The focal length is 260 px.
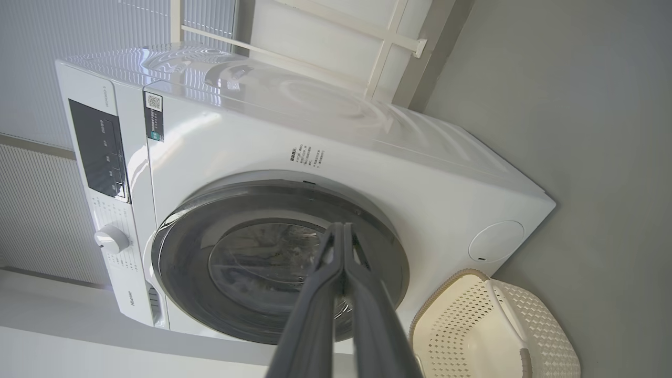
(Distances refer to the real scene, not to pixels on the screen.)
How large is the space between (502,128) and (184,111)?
0.660 metres

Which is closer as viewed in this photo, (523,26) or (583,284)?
(583,284)

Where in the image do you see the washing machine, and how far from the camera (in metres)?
(367, 172), 0.383 metres

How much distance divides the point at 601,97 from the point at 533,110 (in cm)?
13.5

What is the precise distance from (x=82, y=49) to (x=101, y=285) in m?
1.455

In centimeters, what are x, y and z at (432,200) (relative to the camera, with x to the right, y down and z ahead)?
(15.2, 1.8, 41.3)

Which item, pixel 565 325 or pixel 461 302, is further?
pixel 461 302

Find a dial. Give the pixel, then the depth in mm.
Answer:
(111, 239), 434 mm

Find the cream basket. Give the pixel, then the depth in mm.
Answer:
(525,336), 333 mm

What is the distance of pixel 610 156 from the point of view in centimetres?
38.4

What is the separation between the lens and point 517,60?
62.5 cm

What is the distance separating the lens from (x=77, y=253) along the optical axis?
1.461 metres

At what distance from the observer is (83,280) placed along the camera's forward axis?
1.572 metres

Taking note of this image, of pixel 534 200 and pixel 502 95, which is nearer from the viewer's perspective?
pixel 534 200

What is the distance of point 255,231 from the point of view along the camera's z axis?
0.430 meters

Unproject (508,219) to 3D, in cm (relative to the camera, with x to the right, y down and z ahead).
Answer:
(29.2, 5.2, 43.9)

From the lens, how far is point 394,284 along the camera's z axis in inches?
17.56

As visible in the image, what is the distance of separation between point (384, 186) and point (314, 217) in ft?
0.382

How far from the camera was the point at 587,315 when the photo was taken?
36.4 centimetres

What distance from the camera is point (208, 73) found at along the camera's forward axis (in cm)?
41.5

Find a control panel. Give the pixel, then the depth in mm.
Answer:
(100,150), 354 mm
